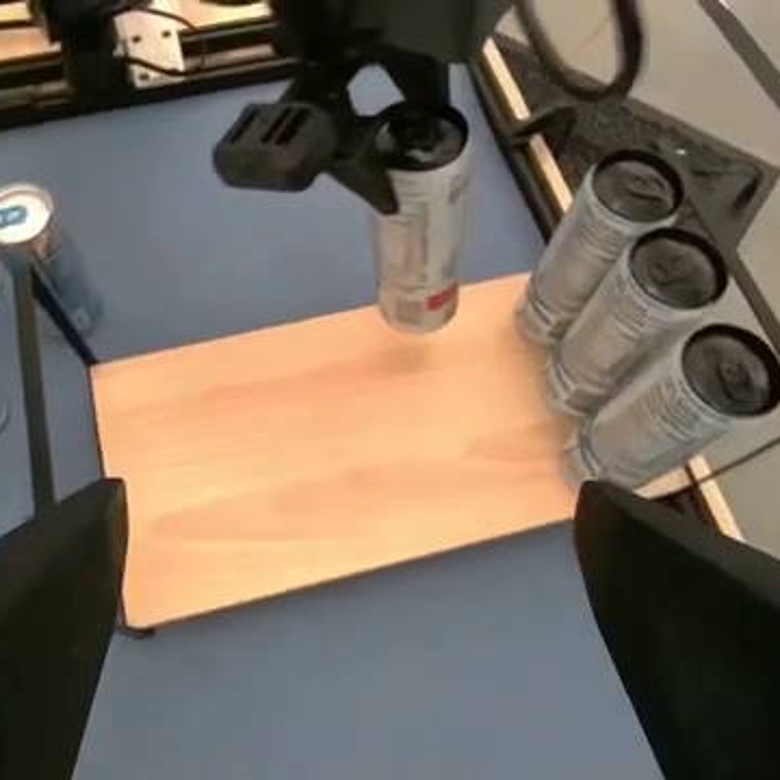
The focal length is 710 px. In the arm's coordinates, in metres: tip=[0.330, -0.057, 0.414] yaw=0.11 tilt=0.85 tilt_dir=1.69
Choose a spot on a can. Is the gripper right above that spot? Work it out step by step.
Can: pixel (419, 217)
Spot straight below the gripper: (315, 706)
Offset right in the picture ≈ 0.057 m
Offset up in the picture ≈ 0.240 m
Picture right, in the arm's axes = (cos(yaw), sin(yaw)) = (cos(0.11), sin(0.11)) = (0.994, 0.110)
Picture up, in the arm's axes = (-sin(yaw), cos(yaw)) = (-0.110, 0.994)
Move = offset right × picture right + offset up × picture up = 0.057 × (0.994, 0.110) + 0.240 × (-0.110, 0.994) = (0.030, 0.245) m
New position = tip + move = (0.330, -0.057) + (0.030, 0.245) = (0.360, 0.188) m
Distance to move = √(0.030² + 0.245²) = 0.247 m
Lined up (within 0.02 m)? 0.247 ≥ 0.02, so no
